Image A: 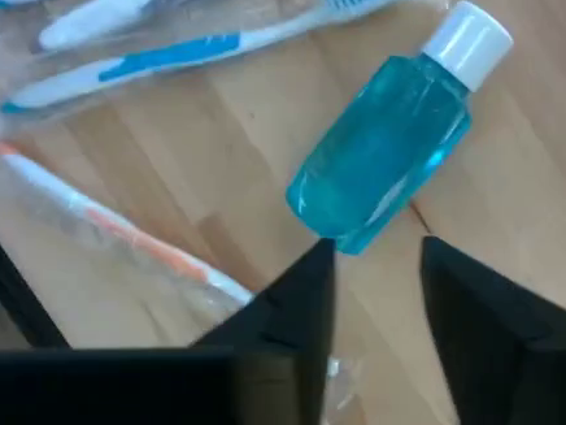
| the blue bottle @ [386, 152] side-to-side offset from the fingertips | 0.003 m to the right |
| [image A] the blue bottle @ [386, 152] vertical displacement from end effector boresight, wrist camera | 0.018 m up |
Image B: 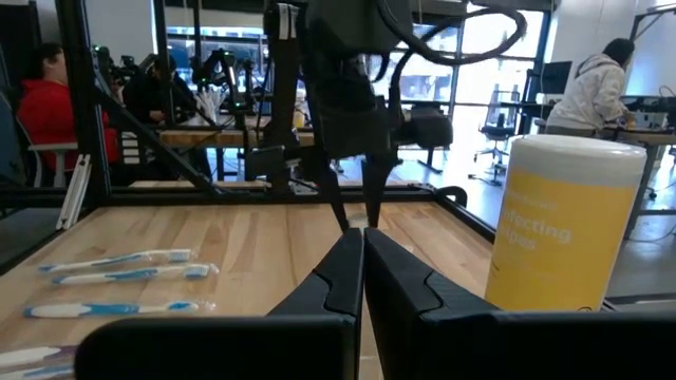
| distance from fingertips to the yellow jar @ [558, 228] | 0.262 m |
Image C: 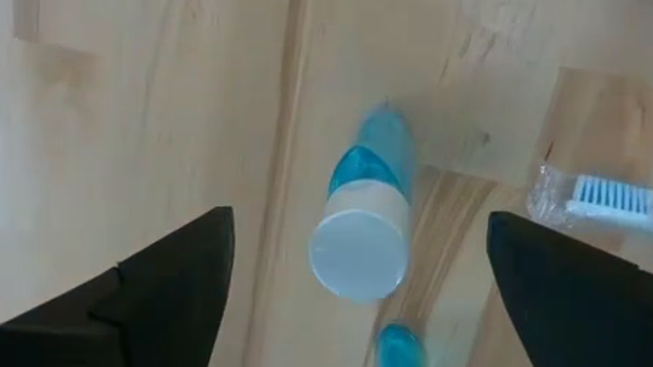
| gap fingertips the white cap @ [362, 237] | 0.008 m |
